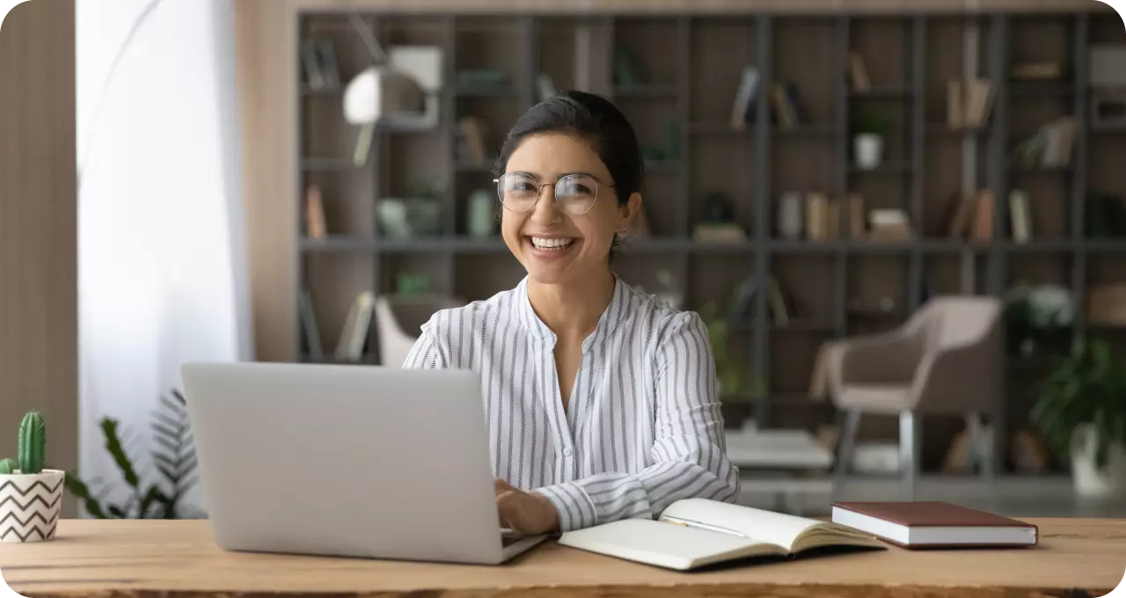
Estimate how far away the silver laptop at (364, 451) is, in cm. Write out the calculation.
Edge pixels: (212, 522), (544, 538)
Actual size ~ 33.7 cm
Apparent size = sqrt((544 - 212)**2 + (538 - 522)**2) = 332 px
Focal length ~ 1230 px
Distance from the camera = focal length * actual size / apparent size = 1230 * 33.7 / 332 = 124.9 cm
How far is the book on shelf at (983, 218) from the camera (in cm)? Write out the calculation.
Edge pixels: (988, 188), (979, 242)
Actual size ~ 28.3 cm
Apparent size = sqrt((988 - 979)**2 + (242 - 188)**2) = 55 px
Distance from the camera = focal length * actual size / apparent size = 1230 * 28.3 / 55 = 632.9 cm
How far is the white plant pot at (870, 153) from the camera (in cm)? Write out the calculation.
Edge pixels: (868, 132), (868, 170)
Actual size ~ 19.9 cm
Apparent size = 170 - 132 = 38 px
Distance from the camera = focal length * actual size / apparent size = 1230 * 19.9 / 38 = 644.1 cm
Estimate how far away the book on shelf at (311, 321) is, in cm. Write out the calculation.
Edge pixels: (301, 289), (316, 362)
Actual size ~ 39.8 cm
Apparent size = sqrt((316 - 301)**2 + (362 - 289)**2) = 75 px
Distance from the camera = focal length * actual size / apparent size = 1230 * 39.8 / 75 = 652.7 cm
